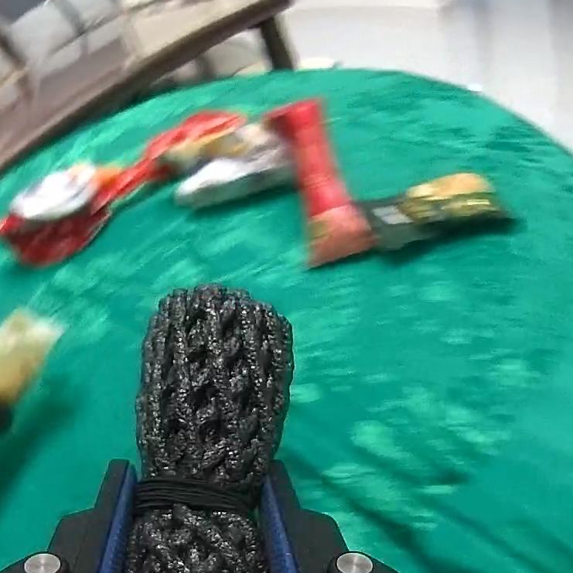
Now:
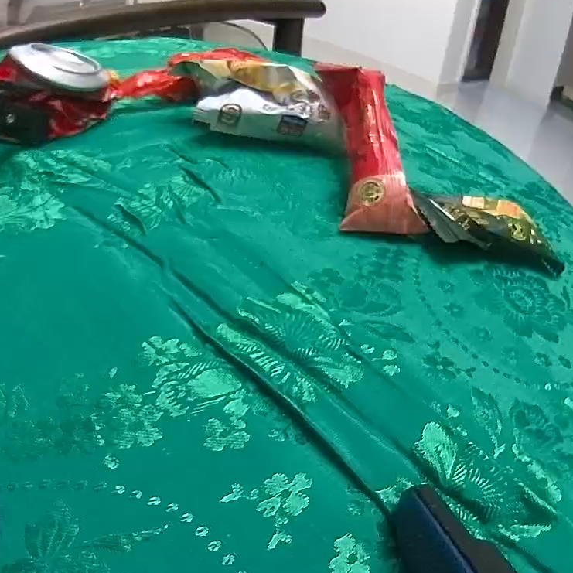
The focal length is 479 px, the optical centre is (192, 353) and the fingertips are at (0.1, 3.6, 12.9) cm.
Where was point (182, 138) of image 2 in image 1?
[183, 216]
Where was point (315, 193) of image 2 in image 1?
[291, 236]
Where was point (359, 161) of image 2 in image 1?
[311, 201]
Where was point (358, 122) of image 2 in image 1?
[304, 164]
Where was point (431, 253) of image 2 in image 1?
[388, 258]
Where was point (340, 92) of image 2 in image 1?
[286, 133]
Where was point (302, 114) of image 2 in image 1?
[267, 165]
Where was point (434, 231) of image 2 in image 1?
[381, 244]
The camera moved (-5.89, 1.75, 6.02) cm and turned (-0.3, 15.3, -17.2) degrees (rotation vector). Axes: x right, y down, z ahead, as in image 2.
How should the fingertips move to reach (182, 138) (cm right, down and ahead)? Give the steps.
Same point in image 1: (183, 216)
Lens distortion: large, but it has little effect on this depth
Corrected for the turn = (183, 216) rotated by (0.3, -15.3, 17.2) degrees = (97, 193)
Disparity in x = 97 - 182 = -85 px
Pixels from centre = 97 - 192 = -95 px
Depth = (focal length × move right - pixels from centre × move ahead) / disparity = (479 × (-5.89) - (-95) × 6.02) / (-85) = (-2821.31 - (-571.9)) / (-85) = -2249.41 / (-85) = 26.5 cm
Right of the camera ≈ -0.6 cm
Down from the camera ≈ -12.8 cm
Offset = (right, down, depth) - fingertips = (-0.6, -12.8, 26.5) - (0.1, 3.6, 12.9) = (-0.7, -16.4, 13.6) cm
Would closing now pinch that exact spot? no
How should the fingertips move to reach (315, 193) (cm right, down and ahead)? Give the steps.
Same point in image 1: (291, 236)
Lens distortion: large, but it has little effect on this depth
Corrected for the turn = (291, 236) rotated by (0.3, -15.3, 17.2) degrees = (193, 251)
Disparity in x = 193 - 315 = -122 px
Pixels from centre = 193 - 192 = 1 px
Depth = (focal length × move right - pixels from centre × move ahead) / disparity = (479 × (-5.89) - 1 × 6.02) / (-122) = (-2821.31 - 6.02) / (-122) = -2827.33 / (-122) = 23.2 cm
Right of the camera ≈ 6.3 cm
Down from the camera ≈ -8.2 cm
Offset = (right, down, depth) - fingertips = (6.3, -8.2, 23.2) - (0.1, 3.6, 12.9) = (6.2, -11.8, 10.3) cm
Would closing now pinch that exact spot? no
